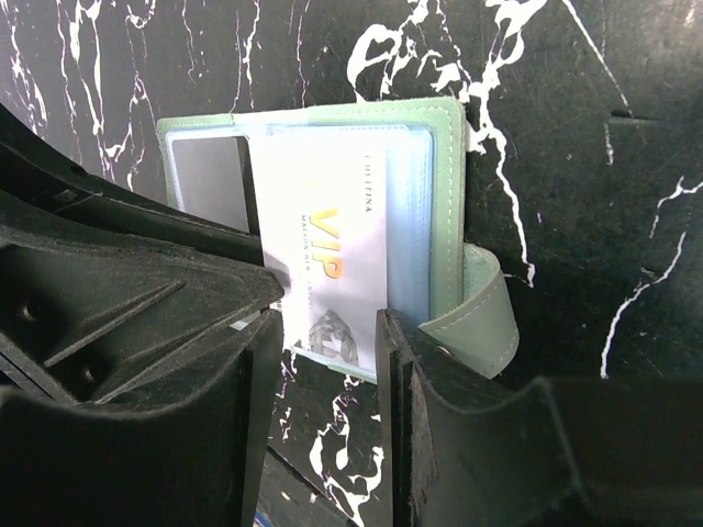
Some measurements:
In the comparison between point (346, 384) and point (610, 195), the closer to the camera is point (610, 195).
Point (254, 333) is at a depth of 11.3 cm.
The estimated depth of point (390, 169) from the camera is 13.4 cm.
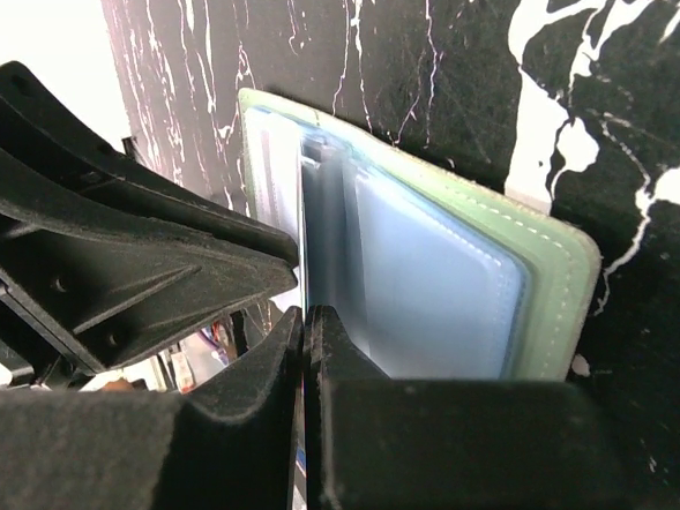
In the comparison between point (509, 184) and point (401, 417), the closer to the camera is point (401, 417).
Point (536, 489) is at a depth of 2.9 cm.
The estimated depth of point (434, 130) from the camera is 10.8 cm.
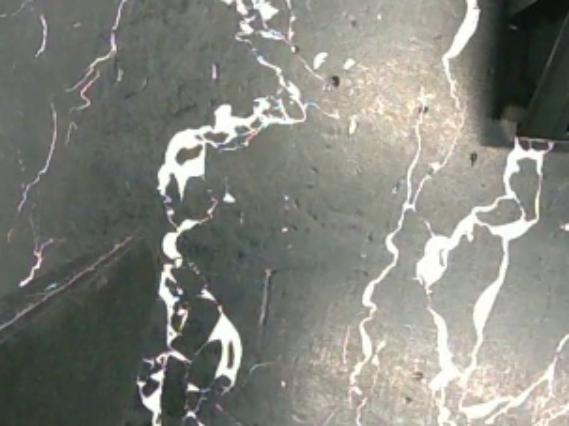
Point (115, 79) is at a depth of 29.0 cm.
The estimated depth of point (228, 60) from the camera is 28.9 cm.
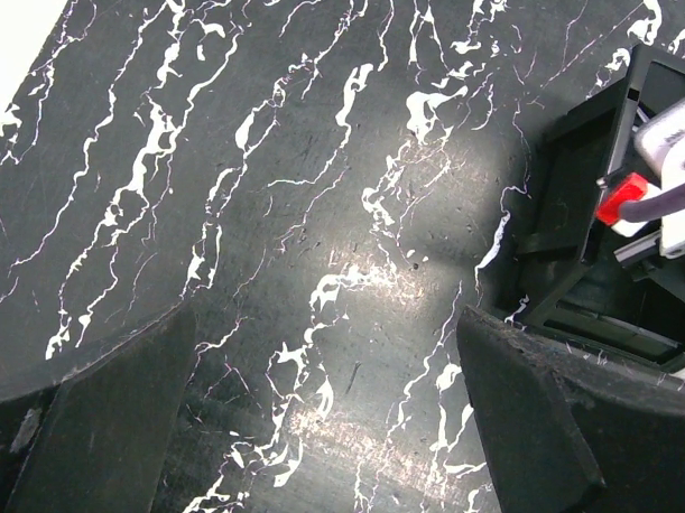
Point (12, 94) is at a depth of 29.0 cm.
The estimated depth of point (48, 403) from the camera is 7.1 cm.
